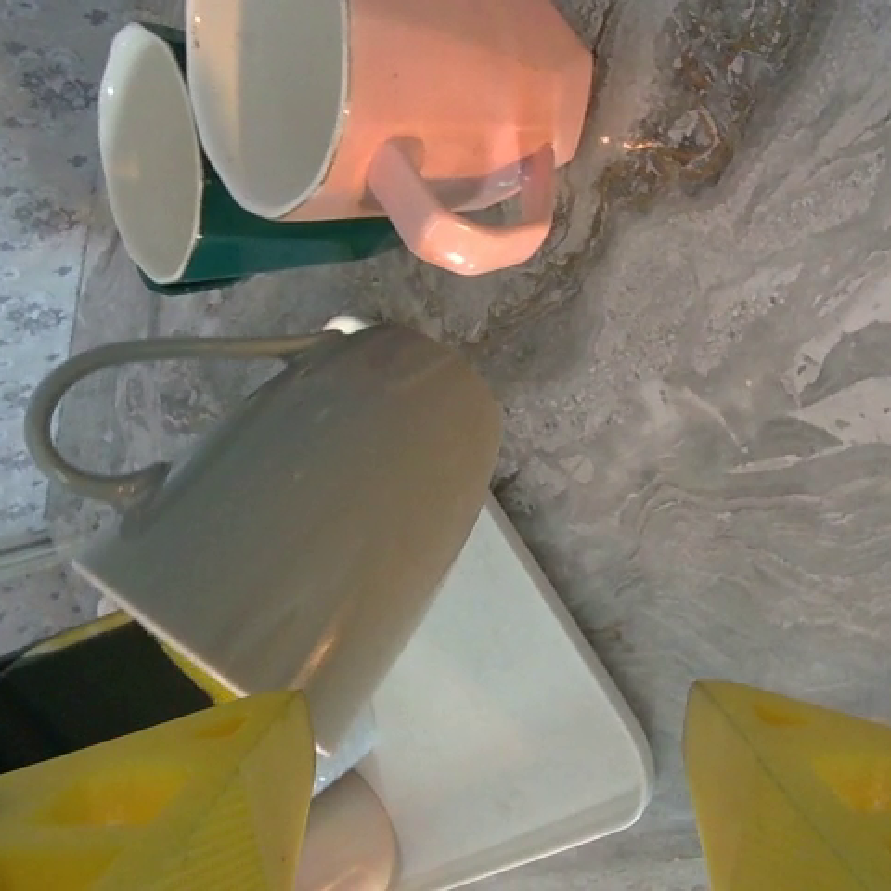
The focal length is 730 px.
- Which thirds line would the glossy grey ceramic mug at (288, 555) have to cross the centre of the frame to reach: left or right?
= right
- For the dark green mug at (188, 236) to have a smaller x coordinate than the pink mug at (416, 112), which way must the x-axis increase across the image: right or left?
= right
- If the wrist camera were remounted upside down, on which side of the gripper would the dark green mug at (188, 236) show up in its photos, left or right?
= right
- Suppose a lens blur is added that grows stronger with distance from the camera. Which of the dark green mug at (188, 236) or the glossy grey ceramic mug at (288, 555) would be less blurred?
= the glossy grey ceramic mug
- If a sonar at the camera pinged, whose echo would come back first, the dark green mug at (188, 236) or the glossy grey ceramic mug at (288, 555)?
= the glossy grey ceramic mug
